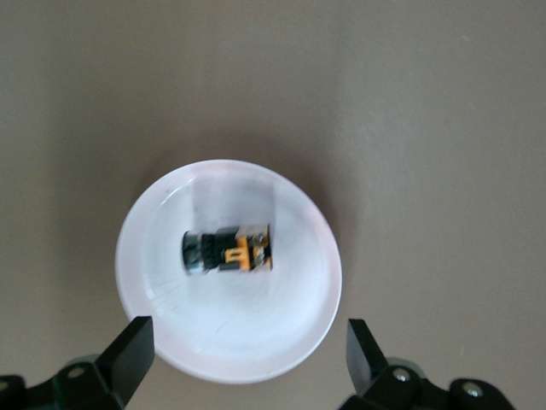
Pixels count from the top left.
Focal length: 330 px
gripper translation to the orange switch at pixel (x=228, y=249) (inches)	0.9 left, 0.8 up and 3.1 forward
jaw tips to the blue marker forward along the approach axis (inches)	Not visible
